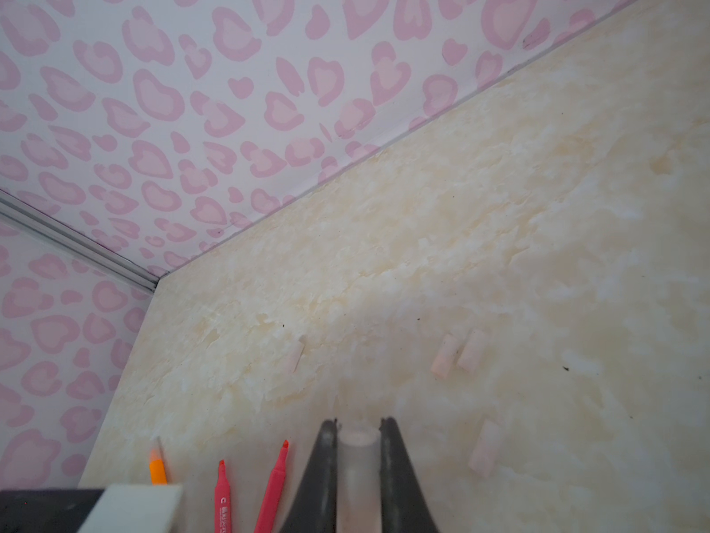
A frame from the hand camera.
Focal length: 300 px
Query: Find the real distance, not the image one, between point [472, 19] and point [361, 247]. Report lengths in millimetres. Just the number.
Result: 336
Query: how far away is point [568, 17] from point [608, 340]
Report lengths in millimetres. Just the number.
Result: 440
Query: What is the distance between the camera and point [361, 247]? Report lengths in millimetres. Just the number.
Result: 417
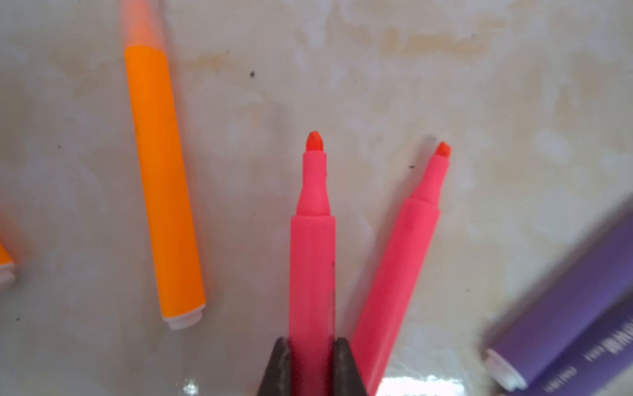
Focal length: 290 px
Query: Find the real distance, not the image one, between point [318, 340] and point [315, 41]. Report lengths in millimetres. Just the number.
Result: 110
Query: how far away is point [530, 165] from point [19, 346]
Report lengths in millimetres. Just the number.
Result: 222
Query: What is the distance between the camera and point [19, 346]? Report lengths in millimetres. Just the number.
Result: 107
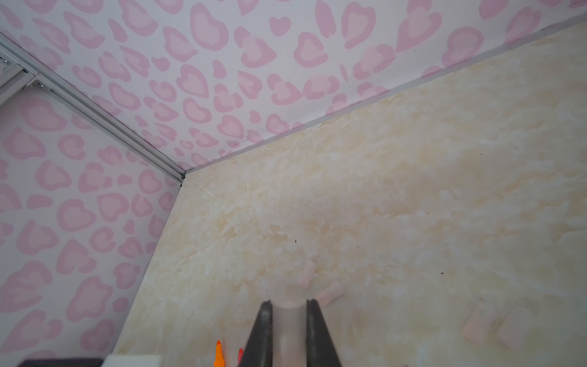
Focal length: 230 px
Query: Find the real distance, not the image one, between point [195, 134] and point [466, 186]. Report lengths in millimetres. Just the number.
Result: 610
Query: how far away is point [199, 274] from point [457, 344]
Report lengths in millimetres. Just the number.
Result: 418
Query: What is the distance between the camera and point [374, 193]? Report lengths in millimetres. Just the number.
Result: 346
